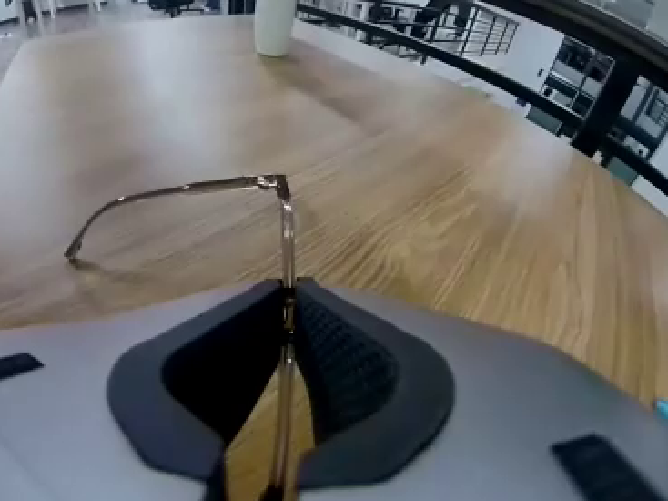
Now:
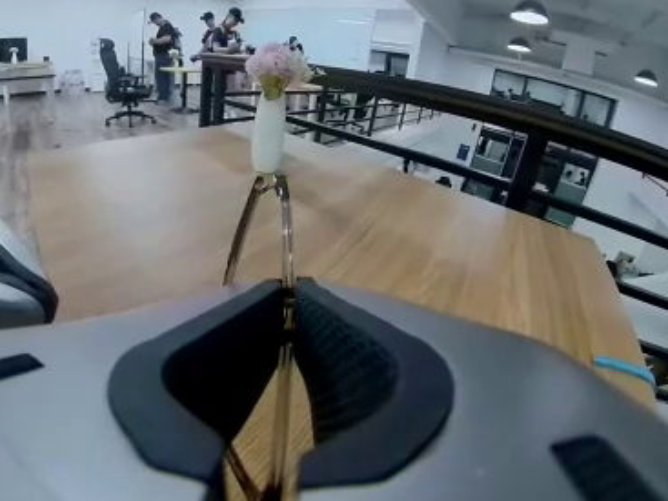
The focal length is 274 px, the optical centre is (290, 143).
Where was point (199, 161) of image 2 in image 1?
[196, 40]
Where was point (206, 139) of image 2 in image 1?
[217, 24]
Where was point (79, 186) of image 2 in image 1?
[55, 62]
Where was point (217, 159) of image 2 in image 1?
[218, 40]
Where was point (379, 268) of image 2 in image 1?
[378, 179]
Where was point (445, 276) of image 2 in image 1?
[479, 212]
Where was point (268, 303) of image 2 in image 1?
on the gripper
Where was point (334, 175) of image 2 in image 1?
[356, 67]
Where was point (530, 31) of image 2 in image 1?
out of view
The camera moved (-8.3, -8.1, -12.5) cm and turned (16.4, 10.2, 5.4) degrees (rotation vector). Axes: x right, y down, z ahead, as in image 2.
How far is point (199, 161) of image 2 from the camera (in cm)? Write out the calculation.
In image 1: (196, 40)
Lens distortion: too large to triangulate
Estimated depth ~ 66.5 cm
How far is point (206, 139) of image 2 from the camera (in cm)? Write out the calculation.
In image 1: (217, 24)
Lens distortion: too large to triangulate
Estimated depth ~ 84.4 cm
